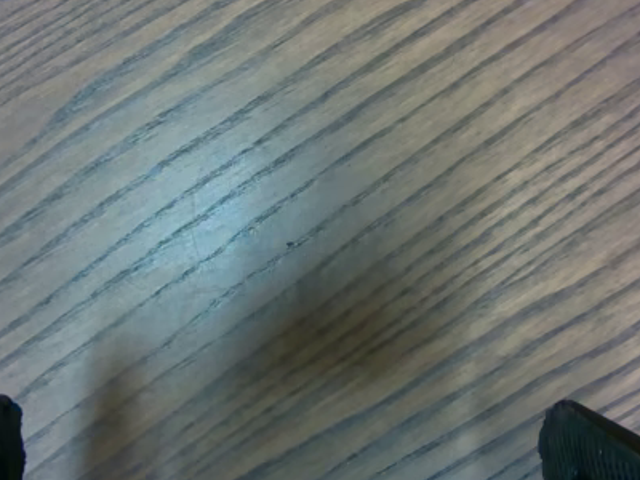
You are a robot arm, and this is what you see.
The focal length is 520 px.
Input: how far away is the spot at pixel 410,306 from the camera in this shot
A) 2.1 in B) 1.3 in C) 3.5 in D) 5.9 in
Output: D
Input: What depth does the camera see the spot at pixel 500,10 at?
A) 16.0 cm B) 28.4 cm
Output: A
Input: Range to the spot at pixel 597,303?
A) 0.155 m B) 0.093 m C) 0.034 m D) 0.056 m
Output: A
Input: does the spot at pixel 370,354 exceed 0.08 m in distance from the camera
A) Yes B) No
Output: A
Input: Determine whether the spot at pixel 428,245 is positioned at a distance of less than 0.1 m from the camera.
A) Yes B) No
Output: B
